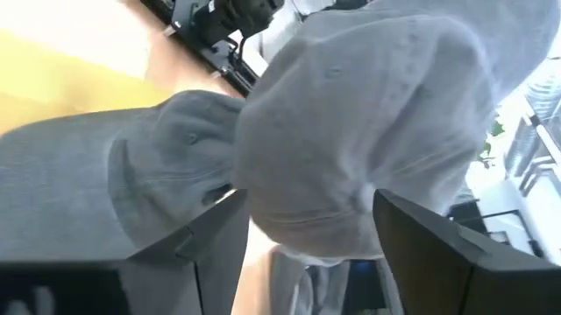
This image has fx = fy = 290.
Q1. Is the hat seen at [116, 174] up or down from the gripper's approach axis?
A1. down

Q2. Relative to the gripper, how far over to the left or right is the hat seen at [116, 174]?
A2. left 5.4 in

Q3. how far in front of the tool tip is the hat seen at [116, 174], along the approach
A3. 4.1 in

